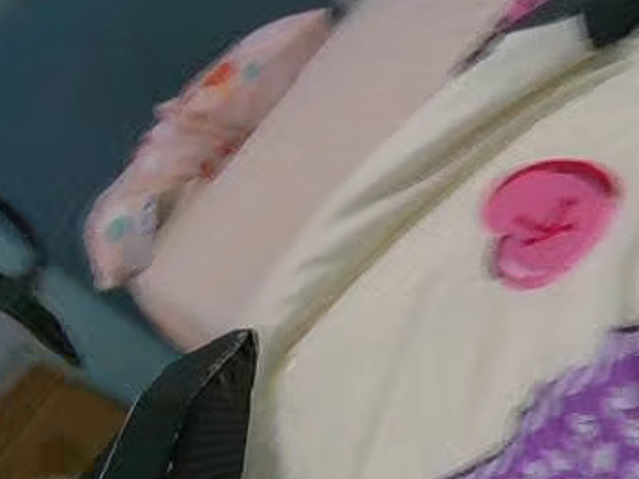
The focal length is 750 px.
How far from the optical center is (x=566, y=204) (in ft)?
1.154

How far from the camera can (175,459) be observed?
0.267ft

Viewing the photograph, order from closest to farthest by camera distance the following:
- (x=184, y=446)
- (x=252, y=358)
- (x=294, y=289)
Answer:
(x=184, y=446) < (x=252, y=358) < (x=294, y=289)

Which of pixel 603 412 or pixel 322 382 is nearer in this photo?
pixel 603 412

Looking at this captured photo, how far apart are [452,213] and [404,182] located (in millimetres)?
35

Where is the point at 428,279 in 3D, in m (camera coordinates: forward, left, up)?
(0.409, -0.061, -0.022)

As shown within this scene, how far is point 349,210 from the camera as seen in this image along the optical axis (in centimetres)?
44.4

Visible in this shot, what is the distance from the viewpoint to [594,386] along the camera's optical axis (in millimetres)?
264

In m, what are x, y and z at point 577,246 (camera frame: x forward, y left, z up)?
(0.331, -0.119, -0.003)

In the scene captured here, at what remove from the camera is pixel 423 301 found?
404 mm

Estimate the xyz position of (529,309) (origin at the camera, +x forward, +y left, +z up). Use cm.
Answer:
(33.4, -9.7, -3.2)

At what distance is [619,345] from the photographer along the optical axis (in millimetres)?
268

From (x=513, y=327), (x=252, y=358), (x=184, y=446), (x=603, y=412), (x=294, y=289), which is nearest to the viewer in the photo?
(x=184, y=446)

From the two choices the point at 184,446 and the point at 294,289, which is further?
the point at 294,289

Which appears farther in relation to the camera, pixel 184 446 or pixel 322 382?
pixel 322 382

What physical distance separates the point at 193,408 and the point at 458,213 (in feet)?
1.116

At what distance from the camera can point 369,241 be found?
0.443 meters

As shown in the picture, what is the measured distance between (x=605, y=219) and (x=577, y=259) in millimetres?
23

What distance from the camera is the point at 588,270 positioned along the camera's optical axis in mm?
315

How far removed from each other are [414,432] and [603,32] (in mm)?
240

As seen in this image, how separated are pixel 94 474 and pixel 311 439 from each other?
351 millimetres

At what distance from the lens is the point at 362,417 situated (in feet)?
1.286

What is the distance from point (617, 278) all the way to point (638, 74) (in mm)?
146
